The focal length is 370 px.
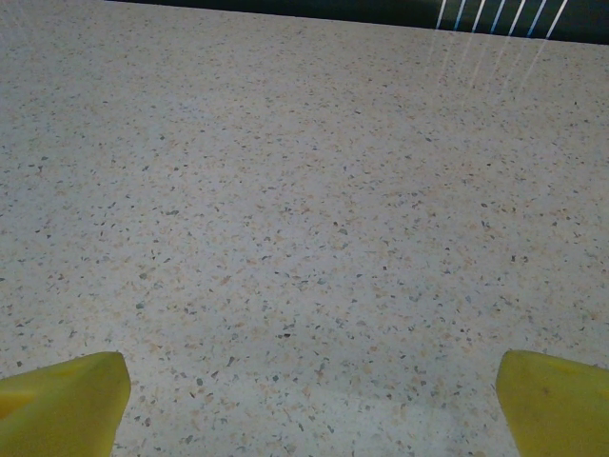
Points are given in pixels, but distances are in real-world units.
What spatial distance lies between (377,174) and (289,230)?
7.4 centimetres

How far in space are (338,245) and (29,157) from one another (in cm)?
21.8

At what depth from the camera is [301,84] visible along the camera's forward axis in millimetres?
312

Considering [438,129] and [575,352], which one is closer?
[575,352]

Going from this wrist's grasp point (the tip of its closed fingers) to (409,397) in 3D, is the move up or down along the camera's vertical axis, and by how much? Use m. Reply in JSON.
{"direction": "down", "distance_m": 0.036}

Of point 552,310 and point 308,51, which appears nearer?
point 552,310

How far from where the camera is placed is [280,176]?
243mm

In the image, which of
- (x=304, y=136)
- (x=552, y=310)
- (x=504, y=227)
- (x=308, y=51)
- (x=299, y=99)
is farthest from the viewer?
(x=308, y=51)

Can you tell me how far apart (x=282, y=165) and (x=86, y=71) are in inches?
8.34

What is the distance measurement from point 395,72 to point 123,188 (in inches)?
9.55

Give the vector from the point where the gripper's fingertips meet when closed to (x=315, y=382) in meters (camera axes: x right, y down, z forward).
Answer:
(0.003, 0.031, 0.070)

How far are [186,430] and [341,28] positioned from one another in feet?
1.247

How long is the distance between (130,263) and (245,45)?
0.251 meters

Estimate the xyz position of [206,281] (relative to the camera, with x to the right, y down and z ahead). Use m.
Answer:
(-0.051, 0.025, 0.193)

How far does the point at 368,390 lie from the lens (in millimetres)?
161

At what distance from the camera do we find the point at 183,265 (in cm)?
19.9

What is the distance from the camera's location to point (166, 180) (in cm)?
23.9

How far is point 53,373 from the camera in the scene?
3.13 inches

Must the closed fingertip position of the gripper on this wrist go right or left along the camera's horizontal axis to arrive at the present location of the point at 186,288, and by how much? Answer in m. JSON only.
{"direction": "left", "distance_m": 0.062}

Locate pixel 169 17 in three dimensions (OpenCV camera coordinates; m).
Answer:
(-0.144, -0.227, 0.390)

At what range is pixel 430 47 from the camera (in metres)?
0.358

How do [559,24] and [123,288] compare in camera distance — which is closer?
[123,288]

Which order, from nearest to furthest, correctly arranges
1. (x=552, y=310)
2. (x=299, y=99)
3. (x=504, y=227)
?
(x=552, y=310) → (x=504, y=227) → (x=299, y=99)

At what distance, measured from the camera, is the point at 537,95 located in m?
0.308

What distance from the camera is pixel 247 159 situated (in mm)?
252

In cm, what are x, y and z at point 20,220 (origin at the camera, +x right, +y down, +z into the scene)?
(-16.8, -0.7, 21.7)

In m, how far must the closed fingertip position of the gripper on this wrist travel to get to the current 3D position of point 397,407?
0.084
